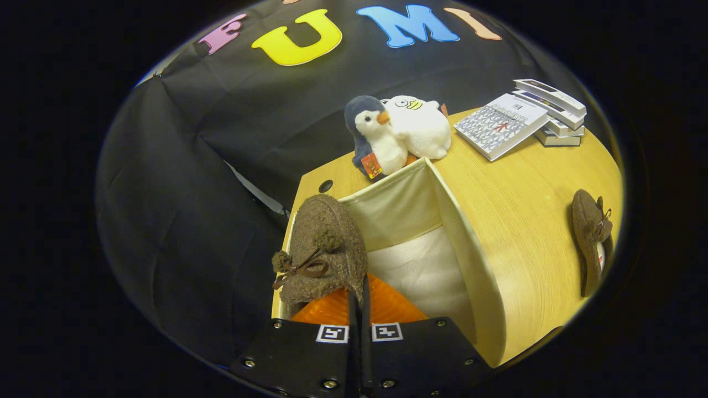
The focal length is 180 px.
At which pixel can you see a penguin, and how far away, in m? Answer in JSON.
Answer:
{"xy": [372, 138], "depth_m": 0.356}

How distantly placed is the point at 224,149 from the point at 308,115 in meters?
0.467

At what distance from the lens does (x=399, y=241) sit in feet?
1.022

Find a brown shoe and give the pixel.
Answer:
(326, 249)

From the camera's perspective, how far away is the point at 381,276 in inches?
11.75

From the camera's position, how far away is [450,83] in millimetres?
495

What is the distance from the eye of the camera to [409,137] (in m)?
0.360

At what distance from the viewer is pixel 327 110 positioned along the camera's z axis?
610mm

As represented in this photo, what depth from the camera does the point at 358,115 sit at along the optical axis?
0.315 meters

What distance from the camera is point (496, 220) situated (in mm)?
252

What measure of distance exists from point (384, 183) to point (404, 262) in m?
0.177

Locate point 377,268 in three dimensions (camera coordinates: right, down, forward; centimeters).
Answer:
(3.4, 13.1, 31.1)

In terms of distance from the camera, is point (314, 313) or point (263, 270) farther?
point (263, 270)

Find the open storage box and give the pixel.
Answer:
(470, 249)

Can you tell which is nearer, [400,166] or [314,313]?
[314,313]

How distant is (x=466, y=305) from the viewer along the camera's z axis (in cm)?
19.7

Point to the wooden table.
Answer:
[531,221]

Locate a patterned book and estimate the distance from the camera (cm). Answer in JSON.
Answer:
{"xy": [500, 126], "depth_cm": 29.0}

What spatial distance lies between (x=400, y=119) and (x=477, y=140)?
19.1cm

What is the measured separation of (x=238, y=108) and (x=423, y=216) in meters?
0.822

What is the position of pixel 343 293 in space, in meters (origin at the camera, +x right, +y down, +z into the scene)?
(-0.010, 0.068, 0.110)
